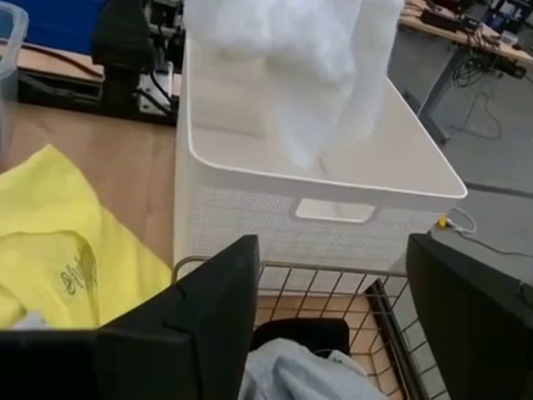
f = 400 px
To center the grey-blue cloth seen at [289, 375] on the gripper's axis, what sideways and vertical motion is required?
left 0.5 inches / down 7.2 inches
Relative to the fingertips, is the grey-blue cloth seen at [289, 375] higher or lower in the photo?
lower
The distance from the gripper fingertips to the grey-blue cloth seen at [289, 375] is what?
8.8 inches
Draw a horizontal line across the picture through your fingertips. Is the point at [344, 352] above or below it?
below
